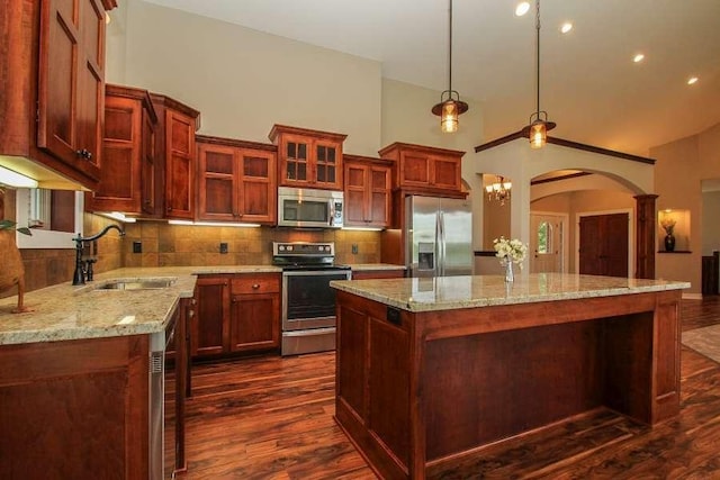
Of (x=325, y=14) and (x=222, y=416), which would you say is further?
(x=325, y=14)

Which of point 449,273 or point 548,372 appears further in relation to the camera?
point 449,273

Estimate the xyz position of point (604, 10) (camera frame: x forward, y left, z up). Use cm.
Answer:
(438, -311, 292)

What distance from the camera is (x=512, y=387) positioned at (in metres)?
2.07

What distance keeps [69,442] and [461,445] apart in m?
1.78

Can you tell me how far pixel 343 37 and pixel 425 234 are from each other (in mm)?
2713

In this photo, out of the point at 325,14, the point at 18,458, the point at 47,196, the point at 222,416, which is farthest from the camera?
the point at 325,14

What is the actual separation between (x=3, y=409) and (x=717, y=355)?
5538 millimetres

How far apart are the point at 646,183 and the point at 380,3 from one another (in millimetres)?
6627

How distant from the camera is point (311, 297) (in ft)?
12.0

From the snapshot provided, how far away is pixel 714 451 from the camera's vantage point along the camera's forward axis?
6.47ft

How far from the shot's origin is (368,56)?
4742 millimetres

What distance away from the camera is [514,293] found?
179 centimetres

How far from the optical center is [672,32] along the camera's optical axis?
496cm

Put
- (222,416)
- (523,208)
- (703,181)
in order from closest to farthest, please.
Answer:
(222,416) < (523,208) < (703,181)

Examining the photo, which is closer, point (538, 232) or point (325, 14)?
point (325, 14)

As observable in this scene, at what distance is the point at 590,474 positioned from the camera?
177 centimetres

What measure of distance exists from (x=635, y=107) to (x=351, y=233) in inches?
247

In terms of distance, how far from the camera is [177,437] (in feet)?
5.46

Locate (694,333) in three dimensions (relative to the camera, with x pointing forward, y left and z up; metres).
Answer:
(4.64, -4.51, -1.26)

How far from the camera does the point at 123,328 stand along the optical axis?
3.36ft

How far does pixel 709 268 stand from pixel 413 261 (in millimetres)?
9124

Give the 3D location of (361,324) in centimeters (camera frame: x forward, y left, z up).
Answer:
(196, -1, -48)
